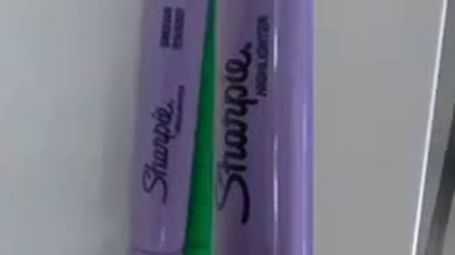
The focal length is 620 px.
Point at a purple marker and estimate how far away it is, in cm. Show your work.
Pixel: (263, 134)
Edge pixels: (216, 195), (311, 195)
Size in the image = 311 - 216 = 95 px
Physical size ≈ 1.5 cm
Distance = focal length * physical size / size in the image = 620 * 1.5 / 95 = 9.8 cm
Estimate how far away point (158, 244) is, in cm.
19.6
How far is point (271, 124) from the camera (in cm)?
9.7
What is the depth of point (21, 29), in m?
0.17
